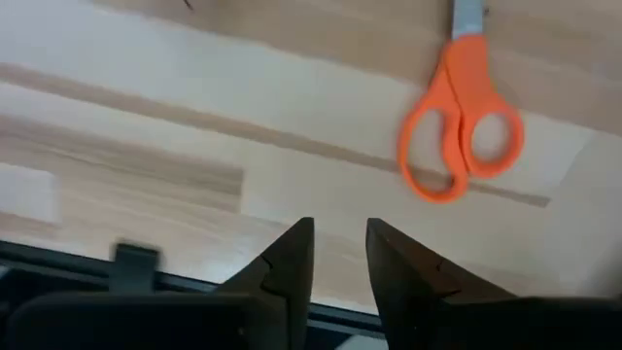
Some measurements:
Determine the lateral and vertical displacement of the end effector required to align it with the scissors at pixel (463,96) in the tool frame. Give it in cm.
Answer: right 5.7 centimetres, then up 4.0 centimetres
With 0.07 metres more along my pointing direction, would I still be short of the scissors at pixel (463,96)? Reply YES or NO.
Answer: NO
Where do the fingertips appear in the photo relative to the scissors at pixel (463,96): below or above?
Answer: below
